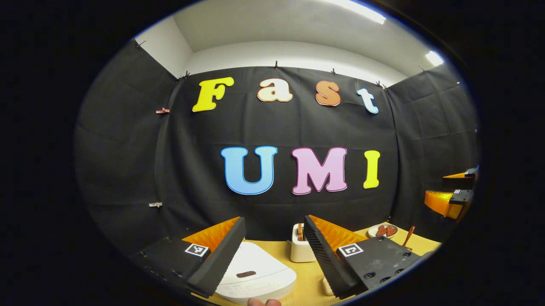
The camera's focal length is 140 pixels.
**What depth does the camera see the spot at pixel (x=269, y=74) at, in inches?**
34.0

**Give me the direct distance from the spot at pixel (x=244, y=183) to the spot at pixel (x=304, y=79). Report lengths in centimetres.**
92.3

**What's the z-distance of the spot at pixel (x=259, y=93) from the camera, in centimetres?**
83.1

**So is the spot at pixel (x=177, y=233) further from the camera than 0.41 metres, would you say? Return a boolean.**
True

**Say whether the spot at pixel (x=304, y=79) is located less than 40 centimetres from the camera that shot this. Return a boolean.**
False

